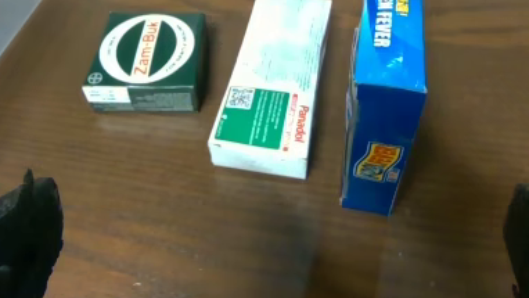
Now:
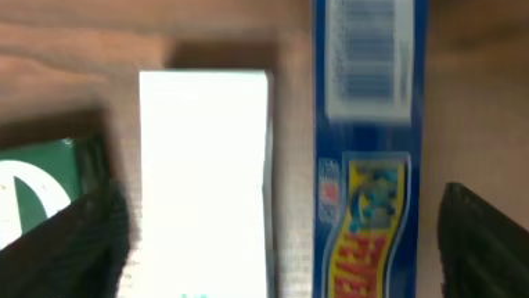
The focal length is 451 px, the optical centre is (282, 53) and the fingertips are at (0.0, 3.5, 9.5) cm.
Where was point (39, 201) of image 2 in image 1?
[173, 33]
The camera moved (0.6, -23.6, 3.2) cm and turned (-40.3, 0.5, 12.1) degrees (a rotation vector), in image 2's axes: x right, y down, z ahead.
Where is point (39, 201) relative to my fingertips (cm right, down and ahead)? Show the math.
Match in image 1: (173, 33)
Lens distortion: small
Corrected for the turn = (173, 33) rotated by (40.3, -0.5, -12.1) degrees = (87, -324)
Shift in y = -324 - 201 = -525 px
Pixels from centre = -324 - 53 = -377 px
Depth = (focal length × move down - pixels from centre × move ahead) / shift = (451 × (-23.6) - (-377) × 3.2) / (-525) = (-10643.6 - (-1206.4)) / (-525) = -9437.2 / (-525) = 18.0 cm
Right of the camera ≈ -9.9 cm
Down from the camera ≈ 5.9 cm
From the fingertips = (right, down, depth) - fingertips = (-9.9, 5.9, 18.0) - (0.0, 3.5, 9.5) = (-9.9, 2.4, 8.5) cm
Is that point where the fingertips would close? no
